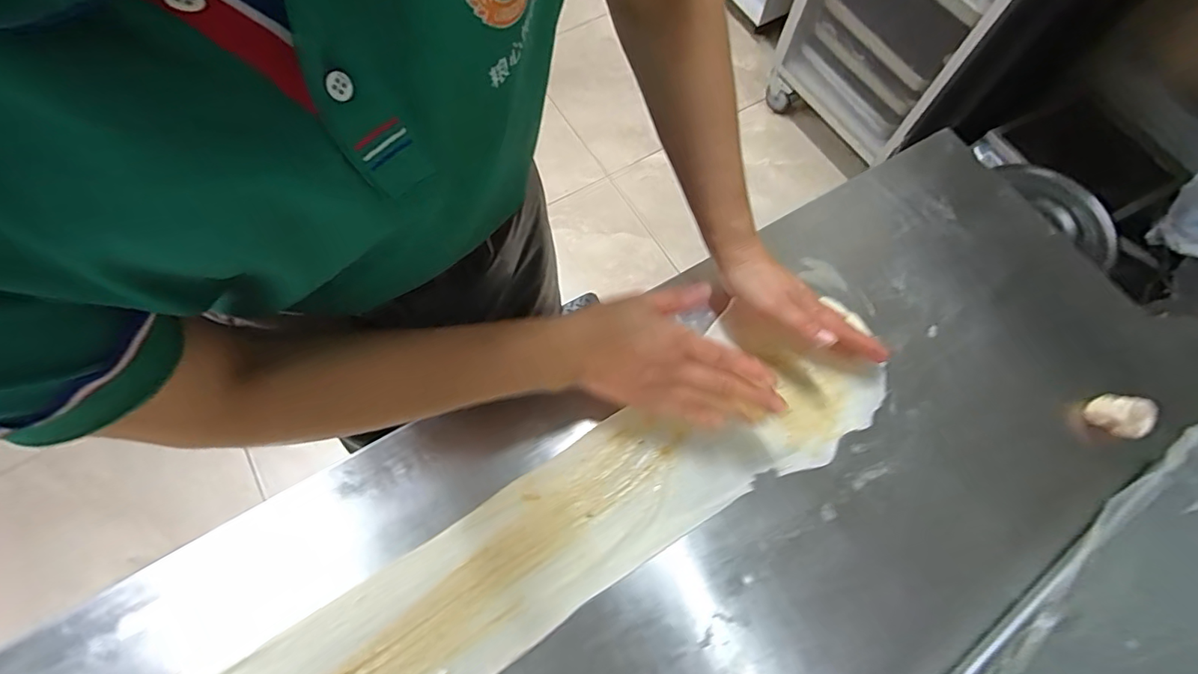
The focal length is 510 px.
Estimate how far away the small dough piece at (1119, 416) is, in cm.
45.3
